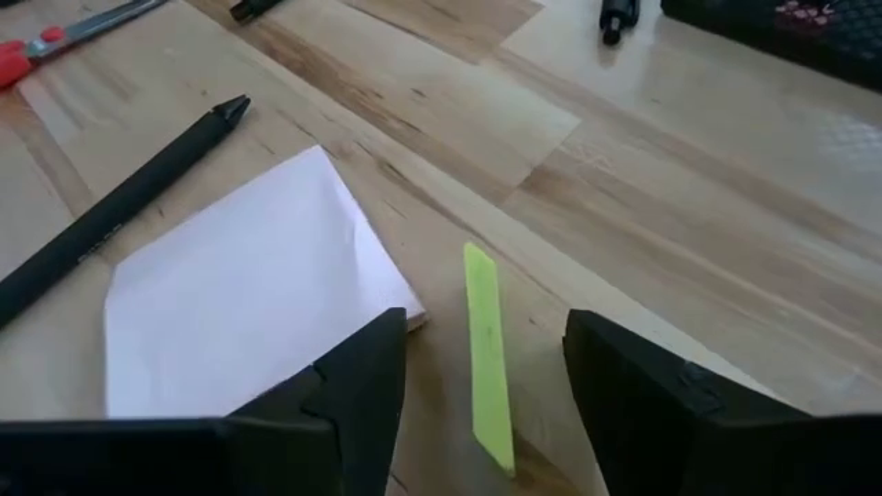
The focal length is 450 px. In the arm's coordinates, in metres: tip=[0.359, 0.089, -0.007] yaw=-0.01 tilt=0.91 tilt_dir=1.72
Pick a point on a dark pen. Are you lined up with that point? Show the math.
Dark pen: pixel (93, 228)
Where the gripper would land if lowered vertically: (493, 326)
Offset right in the image ≈ -0.131 m
Offset up in the image ≈ 0.043 m
Image right, in the arm's axes = (cos(yaw), sin(yaw)) = (cos(-0.01), sin(-0.01)) = (1.000, -0.010)
Image up, in the arm's axes = (-sin(yaw), cos(yaw)) = (0.010, 1.000)
Move = offset right * image right + offset up * image up = -0.131 * (1.000, -0.010) + 0.043 * (0.010, 1.000) = (-0.131, 0.044) m
Goal = tip + move = (0.359, 0.089) + (-0.131, 0.044) = (0.228, 0.133) m
Length of the move = sqrt((-0.131)^2 + 0.044^2) = 0.138 m
Lined up (within 0.02 m)? 0.138 >= 0.02, so no
